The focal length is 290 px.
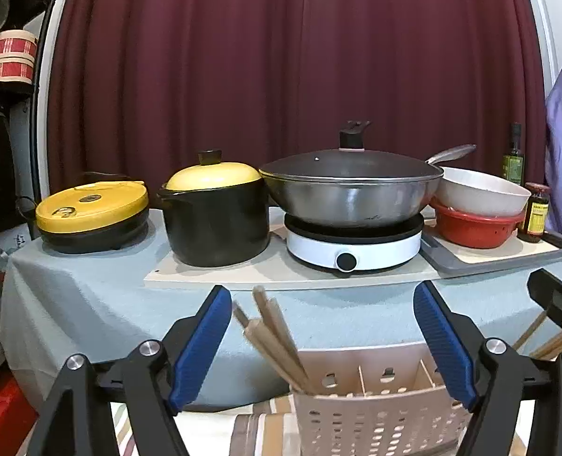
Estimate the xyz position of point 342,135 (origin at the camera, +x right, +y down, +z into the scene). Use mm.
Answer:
(106, -163, 479)

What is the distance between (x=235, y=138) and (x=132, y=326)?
2.055 feet

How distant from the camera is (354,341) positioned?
35.6 cm

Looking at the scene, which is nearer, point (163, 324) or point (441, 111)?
point (163, 324)

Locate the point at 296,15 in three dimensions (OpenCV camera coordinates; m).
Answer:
(0.023, -0.621, 0.676)

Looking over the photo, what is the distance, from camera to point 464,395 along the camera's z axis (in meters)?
0.06

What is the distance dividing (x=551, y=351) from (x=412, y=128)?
0.78 meters

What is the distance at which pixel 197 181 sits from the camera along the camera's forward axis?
0.48 m

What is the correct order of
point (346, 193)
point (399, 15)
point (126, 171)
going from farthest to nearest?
point (126, 171) > point (399, 15) > point (346, 193)

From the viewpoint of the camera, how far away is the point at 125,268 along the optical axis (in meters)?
0.49

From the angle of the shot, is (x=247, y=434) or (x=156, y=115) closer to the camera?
(x=247, y=434)

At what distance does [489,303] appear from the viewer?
1.196 feet

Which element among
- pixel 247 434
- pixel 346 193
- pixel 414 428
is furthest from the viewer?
pixel 346 193

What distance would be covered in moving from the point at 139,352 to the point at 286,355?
0.11 meters

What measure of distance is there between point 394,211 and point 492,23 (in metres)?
0.82

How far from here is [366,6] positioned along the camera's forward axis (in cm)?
63.8

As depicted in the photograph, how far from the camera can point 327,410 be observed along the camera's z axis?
19.9 centimetres

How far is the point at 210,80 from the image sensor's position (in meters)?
0.78

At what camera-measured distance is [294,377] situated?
0.18m

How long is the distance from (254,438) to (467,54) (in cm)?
111.0

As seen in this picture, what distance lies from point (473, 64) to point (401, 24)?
0.28 metres

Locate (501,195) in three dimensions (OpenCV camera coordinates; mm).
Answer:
(381, -53, 391)

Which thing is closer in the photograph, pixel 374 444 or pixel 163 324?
pixel 374 444
